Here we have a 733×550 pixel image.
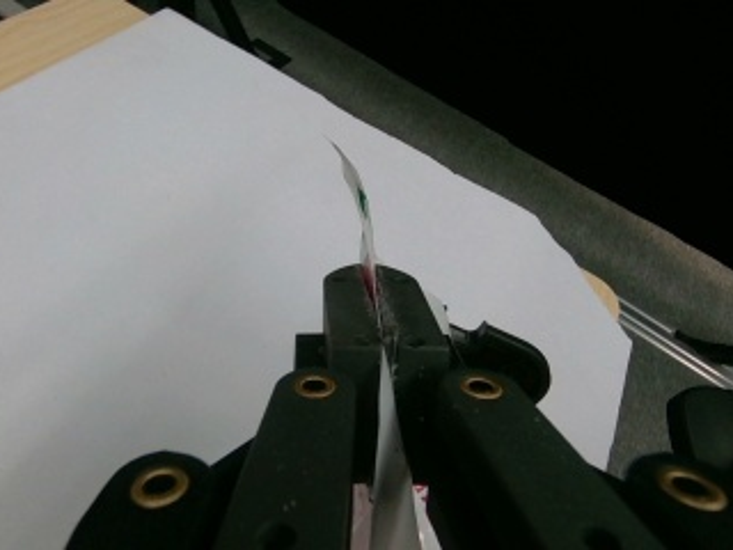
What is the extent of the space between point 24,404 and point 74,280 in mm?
79

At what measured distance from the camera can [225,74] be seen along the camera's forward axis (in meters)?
0.431

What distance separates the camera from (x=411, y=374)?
0.083 meters

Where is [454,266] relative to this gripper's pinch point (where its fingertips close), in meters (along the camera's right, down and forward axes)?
(0.066, -0.014, 0.270)

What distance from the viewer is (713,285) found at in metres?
1.492

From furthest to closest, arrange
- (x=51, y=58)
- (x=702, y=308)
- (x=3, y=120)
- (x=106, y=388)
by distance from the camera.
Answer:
(x=702, y=308) > (x=51, y=58) > (x=3, y=120) > (x=106, y=388)

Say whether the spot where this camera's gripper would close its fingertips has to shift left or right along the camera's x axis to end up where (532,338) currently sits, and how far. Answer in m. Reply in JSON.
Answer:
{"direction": "right", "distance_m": 0.119}

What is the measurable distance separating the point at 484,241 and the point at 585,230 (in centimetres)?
118.3

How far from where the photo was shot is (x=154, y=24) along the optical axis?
0.442 m

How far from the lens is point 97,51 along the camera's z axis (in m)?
0.404

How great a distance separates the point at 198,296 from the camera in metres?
0.311

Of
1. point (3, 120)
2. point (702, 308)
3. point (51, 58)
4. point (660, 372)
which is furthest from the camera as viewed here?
point (702, 308)

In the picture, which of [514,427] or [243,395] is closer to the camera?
[514,427]

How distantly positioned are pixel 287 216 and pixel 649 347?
3.969 ft

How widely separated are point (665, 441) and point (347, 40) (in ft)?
4.015

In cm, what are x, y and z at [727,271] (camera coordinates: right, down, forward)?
(105.1, -1.0, 154.2)

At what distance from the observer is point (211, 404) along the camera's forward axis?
278 millimetres

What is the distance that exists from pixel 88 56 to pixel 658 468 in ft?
1.570

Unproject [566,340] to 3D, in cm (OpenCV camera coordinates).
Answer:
(14.5, 4.8, 37.5)

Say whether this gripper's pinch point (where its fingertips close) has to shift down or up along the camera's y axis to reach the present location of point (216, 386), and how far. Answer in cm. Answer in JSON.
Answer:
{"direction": "down", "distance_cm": 5.8}

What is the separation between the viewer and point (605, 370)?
0.371 m

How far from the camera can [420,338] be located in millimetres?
86

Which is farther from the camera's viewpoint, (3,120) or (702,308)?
(702,308)

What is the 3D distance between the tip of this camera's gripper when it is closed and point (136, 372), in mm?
213

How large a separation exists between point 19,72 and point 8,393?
0.973 ft

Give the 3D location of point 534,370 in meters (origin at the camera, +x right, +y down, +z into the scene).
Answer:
(0.053, 0.030, 0.163)
